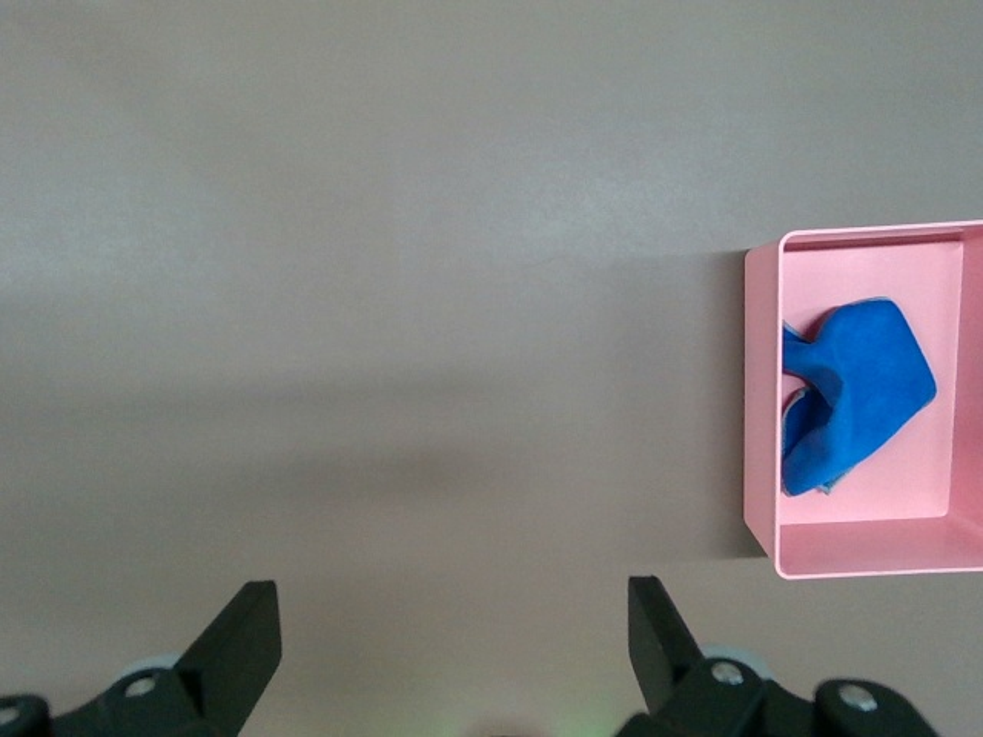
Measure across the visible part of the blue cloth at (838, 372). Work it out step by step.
True span ≈ 14.0 cm
Edge pixels: (822, 325), (867, 457)
Span in pixels = √((867 - 822)² + (457 - 325)²) = 139 px
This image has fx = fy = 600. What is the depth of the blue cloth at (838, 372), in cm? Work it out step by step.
Distance from the camera = focal length × true span / span in pixels = 600 × 14.0 / 139 = 60.4 cm
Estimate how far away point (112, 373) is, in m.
0.653
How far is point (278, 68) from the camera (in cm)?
59.9
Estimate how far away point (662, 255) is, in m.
0.615
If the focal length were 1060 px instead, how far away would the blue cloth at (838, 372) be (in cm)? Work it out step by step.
Distance from the camera = focal length × true span / span in pixels = 1060 × 14.0 / 139 = 106.8 cm
